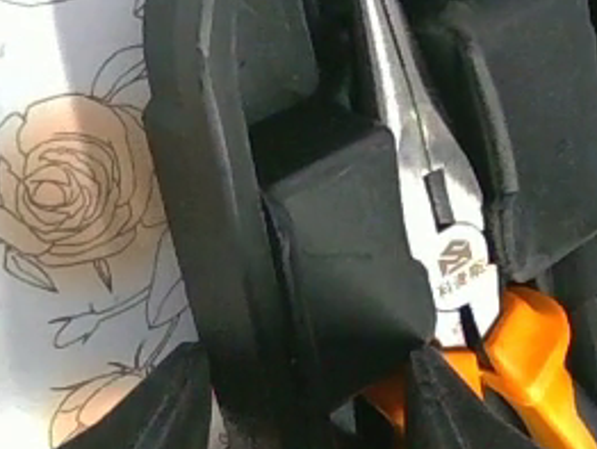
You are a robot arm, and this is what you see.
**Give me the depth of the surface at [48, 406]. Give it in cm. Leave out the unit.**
13.8

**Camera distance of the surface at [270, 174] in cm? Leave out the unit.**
12.4

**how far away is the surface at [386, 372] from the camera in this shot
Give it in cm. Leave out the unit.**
14.2

